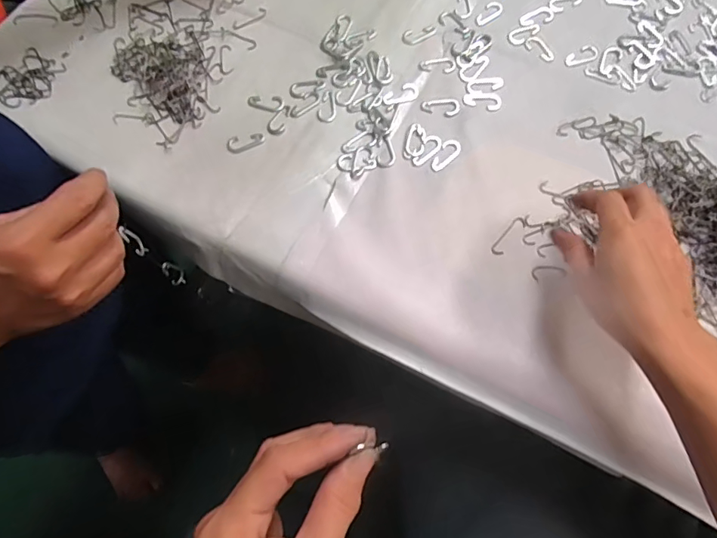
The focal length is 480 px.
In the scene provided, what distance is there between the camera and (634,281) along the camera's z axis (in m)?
0.309

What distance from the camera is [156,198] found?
17.84 inches

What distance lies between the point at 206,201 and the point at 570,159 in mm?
345

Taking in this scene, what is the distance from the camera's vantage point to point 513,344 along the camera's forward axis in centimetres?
39.3

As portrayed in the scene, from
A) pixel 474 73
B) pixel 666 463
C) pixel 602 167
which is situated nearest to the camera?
pixel 666 463

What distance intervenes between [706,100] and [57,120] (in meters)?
0.652

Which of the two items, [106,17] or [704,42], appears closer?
[704,42]

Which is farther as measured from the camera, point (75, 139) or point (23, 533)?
point (23, 533)

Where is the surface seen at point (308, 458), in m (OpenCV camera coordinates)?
(-0.022, 0.085, 0.215)

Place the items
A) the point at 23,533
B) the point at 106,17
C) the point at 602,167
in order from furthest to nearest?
the point at 23,533
the point at 106,17
the point at 602,167

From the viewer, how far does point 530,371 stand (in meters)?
0.385

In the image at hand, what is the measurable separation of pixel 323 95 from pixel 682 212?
0.351 metres

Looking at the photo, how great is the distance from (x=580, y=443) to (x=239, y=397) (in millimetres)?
942

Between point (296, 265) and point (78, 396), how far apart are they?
0.915 feet

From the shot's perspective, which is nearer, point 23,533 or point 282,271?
point 282,271

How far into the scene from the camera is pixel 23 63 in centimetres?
53.2

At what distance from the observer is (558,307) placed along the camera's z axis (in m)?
0.404

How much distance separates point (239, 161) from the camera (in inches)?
18.57

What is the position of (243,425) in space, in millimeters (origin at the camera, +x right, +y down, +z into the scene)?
(-280, 382, 1167)

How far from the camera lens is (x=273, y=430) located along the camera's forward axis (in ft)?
3.878

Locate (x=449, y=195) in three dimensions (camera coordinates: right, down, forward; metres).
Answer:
(0.084, -0.069, 0.450)

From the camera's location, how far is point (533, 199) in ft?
1.448

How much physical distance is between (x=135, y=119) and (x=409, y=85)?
283 mm
